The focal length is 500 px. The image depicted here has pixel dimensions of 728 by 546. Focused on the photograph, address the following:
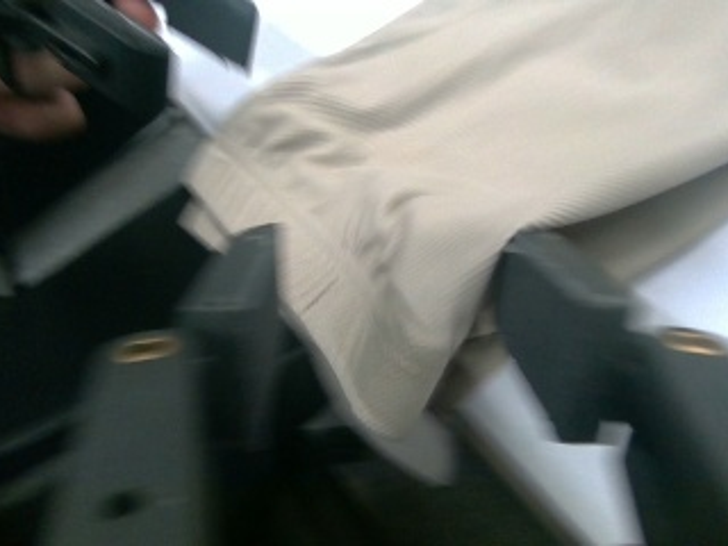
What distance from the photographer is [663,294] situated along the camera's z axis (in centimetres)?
13.2

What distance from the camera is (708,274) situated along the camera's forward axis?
0.13 metres

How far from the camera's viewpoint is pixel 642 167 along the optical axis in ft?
0.46

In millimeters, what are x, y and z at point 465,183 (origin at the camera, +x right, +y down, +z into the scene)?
(32, -28, 157)

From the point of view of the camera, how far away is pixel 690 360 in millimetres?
70

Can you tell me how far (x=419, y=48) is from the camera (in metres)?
0.21

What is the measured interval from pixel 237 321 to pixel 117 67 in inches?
5.81

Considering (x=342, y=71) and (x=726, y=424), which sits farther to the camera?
(x=342, y=71)

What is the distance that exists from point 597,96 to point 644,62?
2.4 centimetres

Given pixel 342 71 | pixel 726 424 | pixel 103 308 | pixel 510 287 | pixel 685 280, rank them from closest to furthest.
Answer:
1. pixel 726 424
2. pixel 510 287
3. pixel 685 280
4. pixel 342 71
5. pixel 103 308

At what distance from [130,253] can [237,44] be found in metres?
0.22

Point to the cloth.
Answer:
[374,274]

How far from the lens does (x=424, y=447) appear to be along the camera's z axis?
134 mm

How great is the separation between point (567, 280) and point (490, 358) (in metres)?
0.05

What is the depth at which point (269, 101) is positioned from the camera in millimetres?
189

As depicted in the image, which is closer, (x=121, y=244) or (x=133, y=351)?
(x=133, y=351)

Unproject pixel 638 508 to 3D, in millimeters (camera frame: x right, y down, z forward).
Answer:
(39, 33, 70)

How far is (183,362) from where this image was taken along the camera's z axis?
68 millimetres
